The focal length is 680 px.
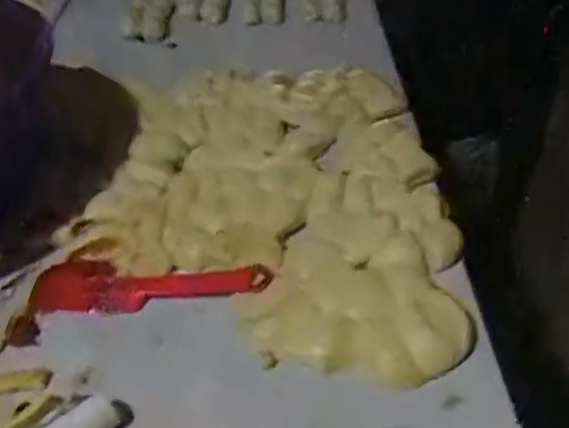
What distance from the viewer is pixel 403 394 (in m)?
0.46

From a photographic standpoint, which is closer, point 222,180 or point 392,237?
point 392,237

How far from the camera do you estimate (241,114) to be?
740 mm

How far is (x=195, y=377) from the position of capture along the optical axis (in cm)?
48.0

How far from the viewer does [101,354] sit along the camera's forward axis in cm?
51.1

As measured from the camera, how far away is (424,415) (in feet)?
1.49

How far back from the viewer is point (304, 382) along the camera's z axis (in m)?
0.48

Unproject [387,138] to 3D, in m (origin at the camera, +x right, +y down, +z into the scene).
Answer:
(0.107, -0.078, 0.701)

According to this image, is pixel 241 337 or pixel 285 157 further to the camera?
pixel 285 157

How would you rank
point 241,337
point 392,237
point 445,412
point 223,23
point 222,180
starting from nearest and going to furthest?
point 445,412 → point 241,337 → point 392,237 → point 222,180 → point 223,23

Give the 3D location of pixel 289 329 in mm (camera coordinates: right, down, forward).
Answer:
(4, 85, 499)

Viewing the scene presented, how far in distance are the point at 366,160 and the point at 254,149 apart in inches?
4.40

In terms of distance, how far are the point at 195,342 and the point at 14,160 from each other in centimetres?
25.8

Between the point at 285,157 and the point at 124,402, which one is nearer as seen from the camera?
the point at 124,402

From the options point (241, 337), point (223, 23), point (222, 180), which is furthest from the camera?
point (223, 23)

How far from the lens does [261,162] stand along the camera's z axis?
65.4cm

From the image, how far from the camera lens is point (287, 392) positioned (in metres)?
0.47

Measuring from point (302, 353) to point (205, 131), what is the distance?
1.040 feet

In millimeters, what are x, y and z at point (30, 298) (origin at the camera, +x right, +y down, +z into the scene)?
(-207, 69, 549)

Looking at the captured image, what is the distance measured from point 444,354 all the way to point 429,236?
0.13 m

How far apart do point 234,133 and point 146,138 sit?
0.299 feet

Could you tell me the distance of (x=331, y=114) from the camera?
2.451 feet

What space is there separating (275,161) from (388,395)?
0.27 meters
